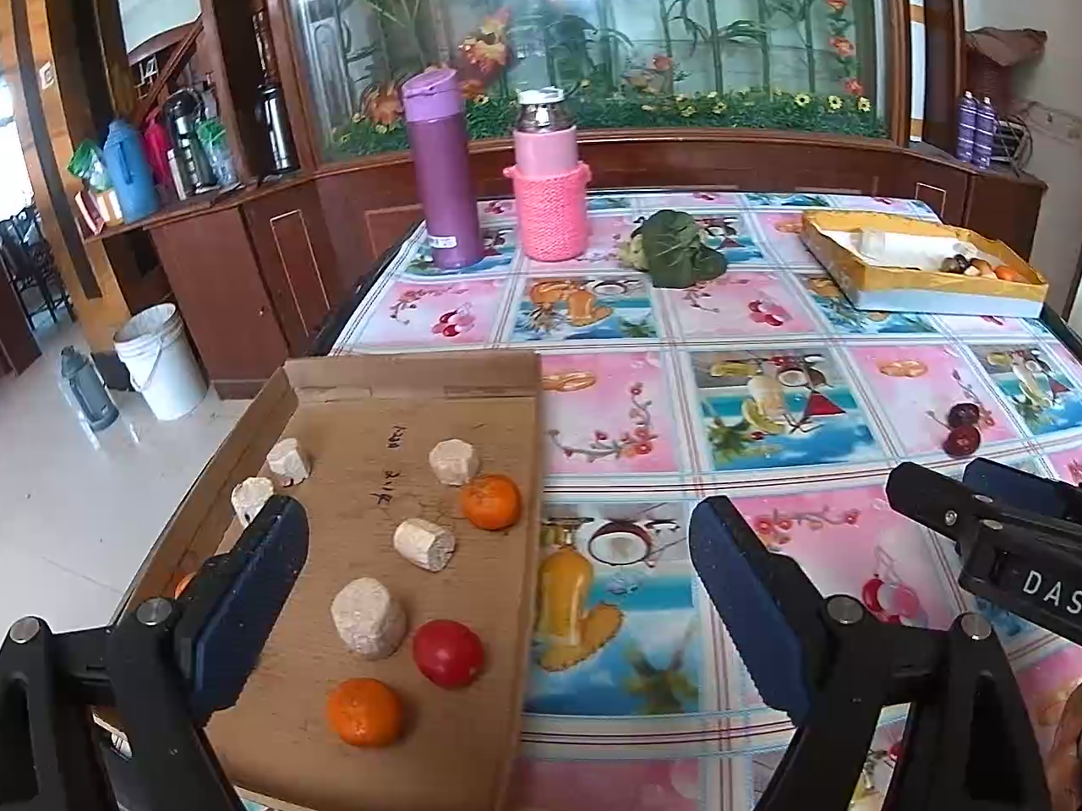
[request] Told to pick the object farther right in the photo, which should the robot choose: the purple flask or the green leaf?
[reply] the green leaf
[request] To centre the shallow cardboard tray at (368, 547) in the shot, which way should the camera pan, left or right?
[reply] left
[request] Turn this picture upside down. Is the purple flask then on the left or right of the green leaf?
[reply] right
[request] If the shallow cardboard tray at (368, 547) were pushed sideways toward the image's nearest edge, would it go right or left?
[reply] left
